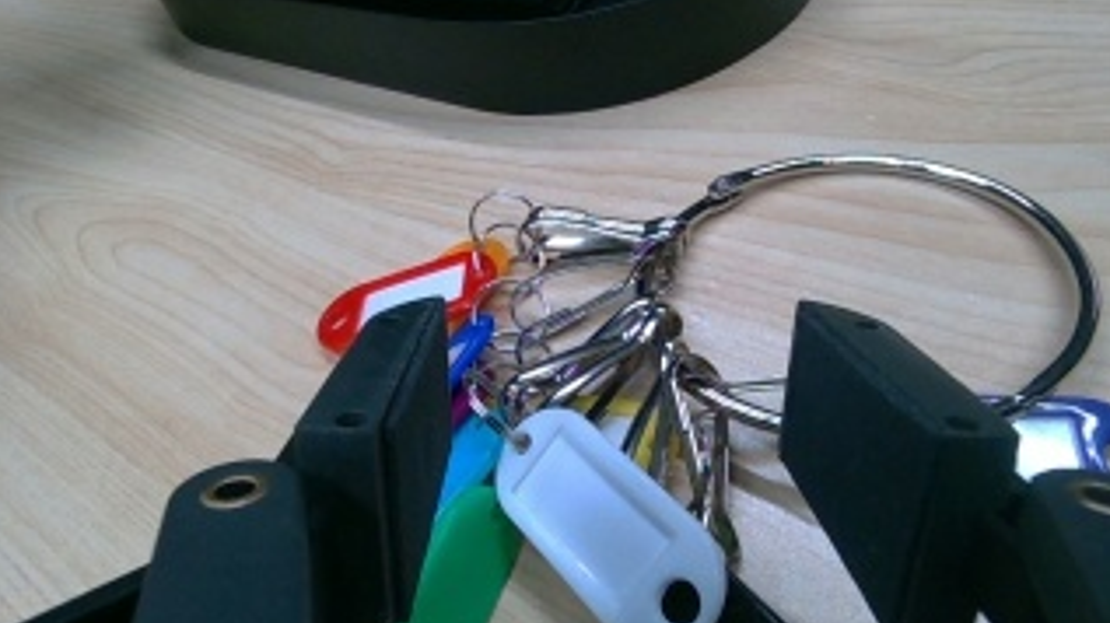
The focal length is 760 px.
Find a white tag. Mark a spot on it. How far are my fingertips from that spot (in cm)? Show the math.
Where the fingertips would meet: pixel (615, 376), depth ≈ 11.2 cm
White tag: pixel (625, 547), depth ≈ 11.7 cm
Forward = object depth - fingertip depth = 11.7 - 11.2 = 0.5 cm
Right of the fingertips ≈ 0.2 cm
Down from the fingertips ≈ 2.7 cm
Straight-line distance = sqrt(forward^2 + right^2 + down^2) = sqrt(0.5^2 + 0.2^2 + 2.7^2) = 2.8 cm
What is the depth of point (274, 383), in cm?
18.3
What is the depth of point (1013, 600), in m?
0.068
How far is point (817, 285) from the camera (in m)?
0.165
